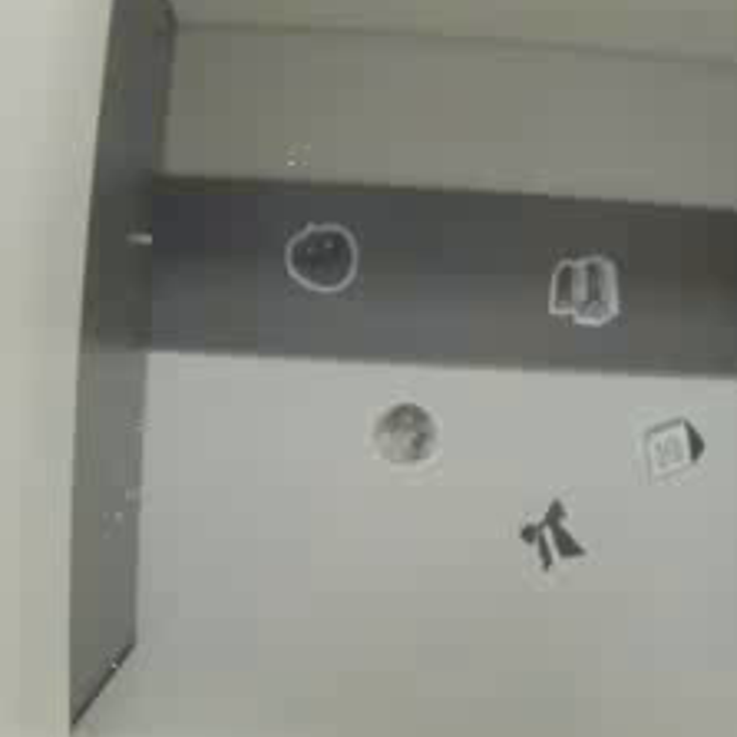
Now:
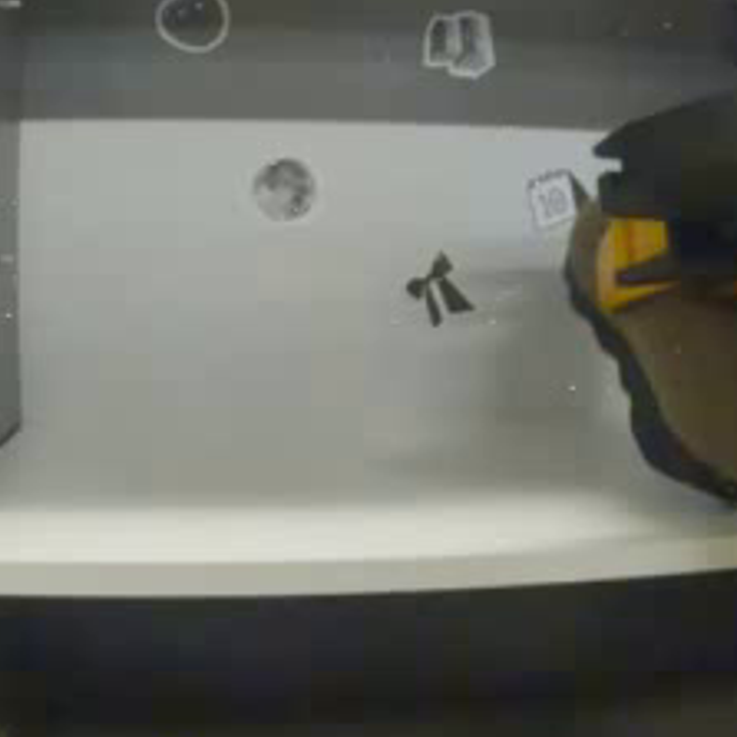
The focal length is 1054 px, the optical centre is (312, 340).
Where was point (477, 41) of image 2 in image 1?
[602, 288]
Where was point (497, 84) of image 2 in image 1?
[619, 331]
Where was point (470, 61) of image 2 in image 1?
[595, 308]
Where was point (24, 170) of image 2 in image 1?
[151, 406]
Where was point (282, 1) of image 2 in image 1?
[411, 240]
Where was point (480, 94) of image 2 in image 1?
[602, 341]
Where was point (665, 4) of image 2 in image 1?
out of view
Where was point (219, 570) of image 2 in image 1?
out of view
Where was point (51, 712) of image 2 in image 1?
out of view
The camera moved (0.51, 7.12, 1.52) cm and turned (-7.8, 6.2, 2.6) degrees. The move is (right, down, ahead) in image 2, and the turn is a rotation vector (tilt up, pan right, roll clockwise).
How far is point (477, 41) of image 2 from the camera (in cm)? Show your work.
In image 1: (602, 288)
Lens distortion: too large to triangulate
Estimated depth ~ 58.1 cm
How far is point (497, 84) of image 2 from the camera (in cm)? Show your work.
In image 1: (619, 331)
Lens distortion: too large to triangulate
Estimated depth ~ 58.5 cm
